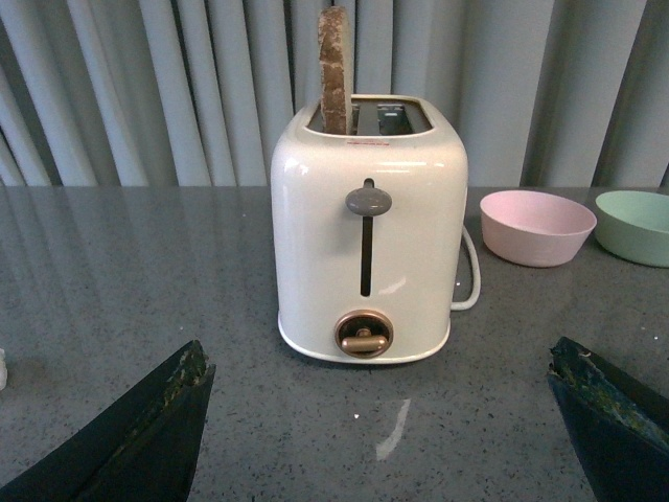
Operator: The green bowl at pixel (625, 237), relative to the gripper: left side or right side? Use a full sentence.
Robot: With respect to the fingers, the green bowl at pixel (625, 237) is located on the right.
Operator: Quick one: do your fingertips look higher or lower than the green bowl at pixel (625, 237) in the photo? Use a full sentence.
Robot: The fingertips are lower in the photo.
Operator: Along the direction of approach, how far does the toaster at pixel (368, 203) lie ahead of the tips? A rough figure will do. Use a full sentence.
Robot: The approach-axis offset between the TCP and the toaster at pixel (368, 203) is 11 centimetres.
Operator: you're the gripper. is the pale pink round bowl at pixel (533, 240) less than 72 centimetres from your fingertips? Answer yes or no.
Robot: Yes.
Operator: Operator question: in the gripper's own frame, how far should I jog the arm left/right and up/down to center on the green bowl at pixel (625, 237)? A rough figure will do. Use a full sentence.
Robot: To line the gripper up with the green bowl at pixel (625, 237) in its own frame, it should move 29 centimetres right and 13 centimetres down.
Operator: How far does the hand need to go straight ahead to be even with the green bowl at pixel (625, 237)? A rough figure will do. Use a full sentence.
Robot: Along the gripper's pointing direction, the green bowl at pixel (625, 237) lies ahead of the fingertips by 30 centimetres.
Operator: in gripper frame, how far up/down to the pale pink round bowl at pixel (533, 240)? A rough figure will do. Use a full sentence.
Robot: The up/down move of the end effector in its own frame that lines it up with the pale pink round bowl at pixel (533, 240) is 12 centimetres down.
